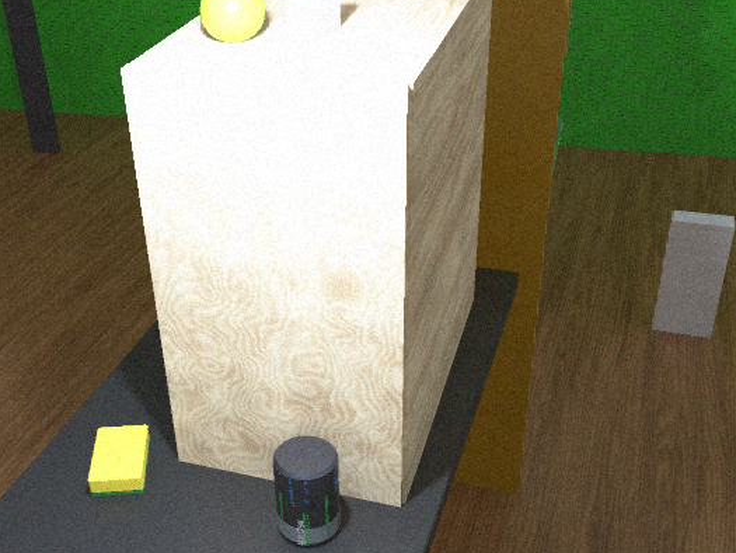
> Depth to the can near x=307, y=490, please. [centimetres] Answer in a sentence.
That's 103 cm.
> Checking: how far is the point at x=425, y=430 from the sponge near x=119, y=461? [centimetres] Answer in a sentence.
My estimate is 39 cm.
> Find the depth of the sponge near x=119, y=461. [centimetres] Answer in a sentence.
I'd estimate 116 cm.
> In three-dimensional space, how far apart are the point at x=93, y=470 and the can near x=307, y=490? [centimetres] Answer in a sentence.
I get 30 cm.
